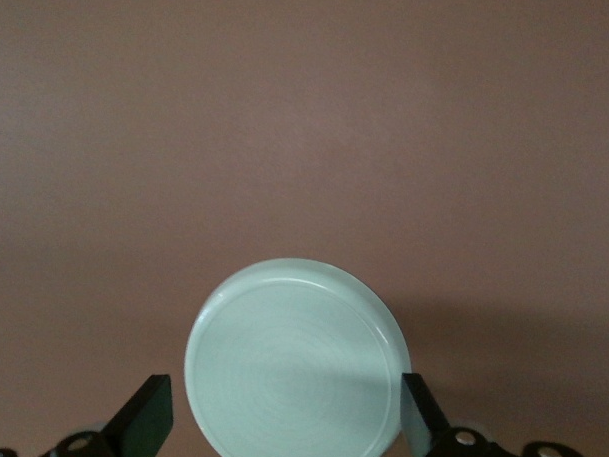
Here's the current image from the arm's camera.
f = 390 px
Operator: Say which is nearer to the lens: the spot at pixel column 398, row 443 or the spot at pixel column 356, row 282. Reply in plain English.
Robot: Going with the spot at pixel column 356, row 282.
Operator: Tell me the distance between the camera and the spot at pixel column 136, row 264. Measure in metres. Reply in plain English.
Robot: I'd estimate 0.331 metres.
Operator: What is the distance between the camera and the spot at pixel column 299, row 64? Measure in metres. Reply in plain English.
Robot: Around 0.297 metres.
Operator: Depth estimate for the spot at pixel column 466, row 334, please. Measure in metres. Reply in plain English.
Robot: Maybe 0.279 metres.
Operator: What's the depth of the spot at pixel column 384, row 115 in this frame? Measure in metres. Reply in plain English.
Robot: The camera is 0.285 metres from the spot at pixel column 384, row 115.
